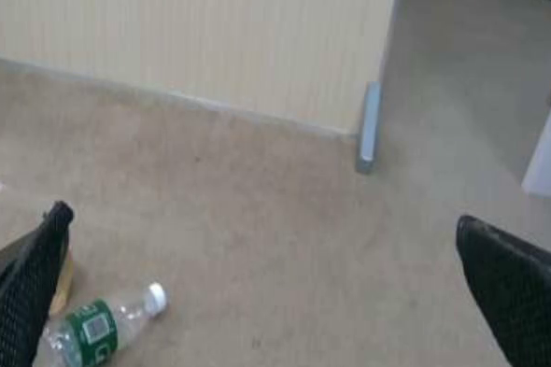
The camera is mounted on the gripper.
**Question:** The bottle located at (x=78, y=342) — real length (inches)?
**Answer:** 6.7

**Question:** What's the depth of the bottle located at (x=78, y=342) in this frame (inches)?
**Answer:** 21.7

